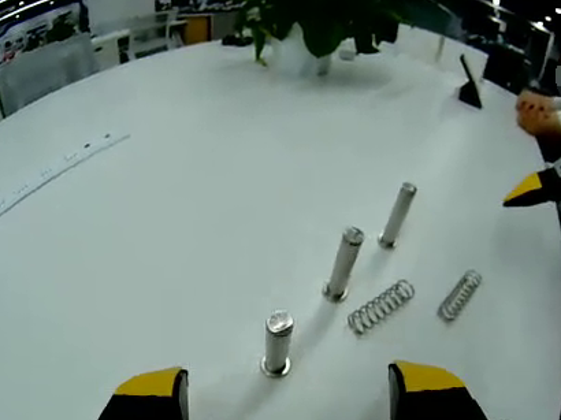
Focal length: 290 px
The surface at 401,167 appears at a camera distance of 335 mm.
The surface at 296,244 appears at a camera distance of 231 mm.
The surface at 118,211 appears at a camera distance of 250 mm.
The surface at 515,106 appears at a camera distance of 853 mm.
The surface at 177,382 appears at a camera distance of 86 mm.
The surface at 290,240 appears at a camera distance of 235 mm.
